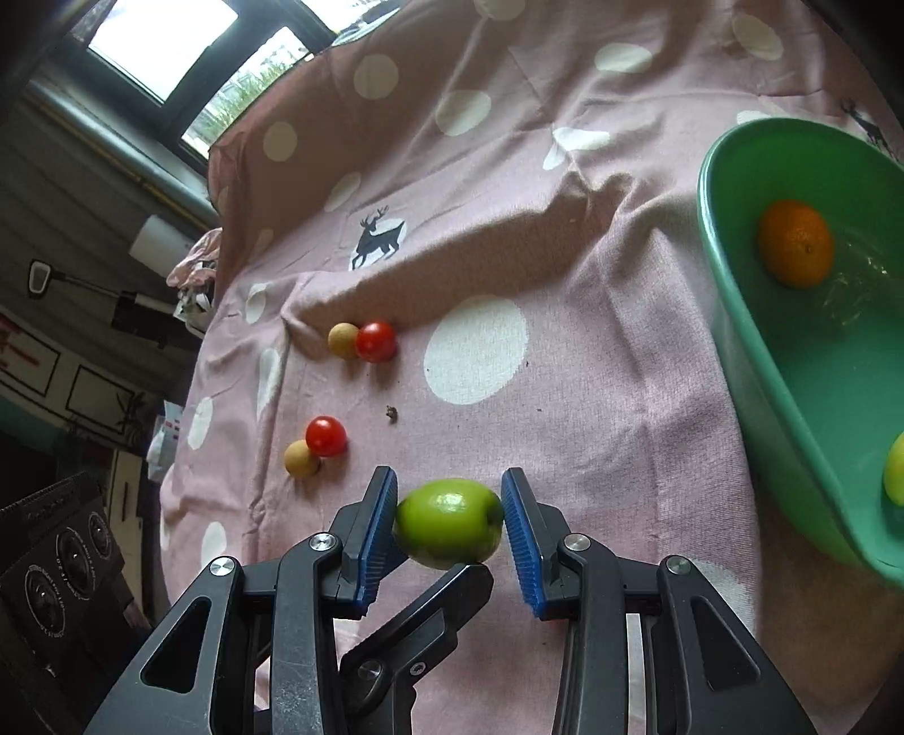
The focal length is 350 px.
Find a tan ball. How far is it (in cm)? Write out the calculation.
Position in the image: (343, 340)
Edge pixels: (342, 358), (344, 322)
Size in the image = √((344 - 342)² + (358 - 322)²) = 36 px
Actual size ≈ 2.6 cm
Distance = focal length × actual size / size in the image = 350 × 2.6 / 36 = 25.3 cm
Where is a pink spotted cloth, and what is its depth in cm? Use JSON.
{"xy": [565, 238], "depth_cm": 17.9}
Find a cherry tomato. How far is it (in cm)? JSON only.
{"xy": [375, 342], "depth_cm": 22.1}
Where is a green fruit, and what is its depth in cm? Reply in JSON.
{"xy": [448, 522], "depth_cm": 9.8}
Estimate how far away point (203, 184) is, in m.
0.885
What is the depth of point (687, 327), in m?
0.113
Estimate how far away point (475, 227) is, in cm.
19.6
